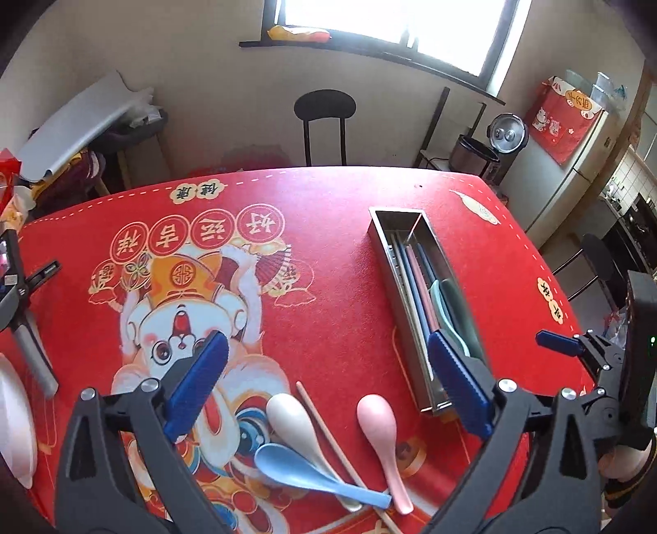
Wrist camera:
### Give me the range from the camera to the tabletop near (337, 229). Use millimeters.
Its depth is about 383 mm.

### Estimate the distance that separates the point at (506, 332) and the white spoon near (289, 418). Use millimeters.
About 340 mm apart.

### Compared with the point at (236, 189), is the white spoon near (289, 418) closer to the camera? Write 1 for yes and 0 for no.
1

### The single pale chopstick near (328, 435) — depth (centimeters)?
Maybe 21.0 cm.

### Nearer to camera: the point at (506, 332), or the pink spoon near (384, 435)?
The nearer one is the pink spoon near (384, 435).

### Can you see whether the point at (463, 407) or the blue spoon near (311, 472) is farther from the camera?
It would be the blue spoon near (311, 472).

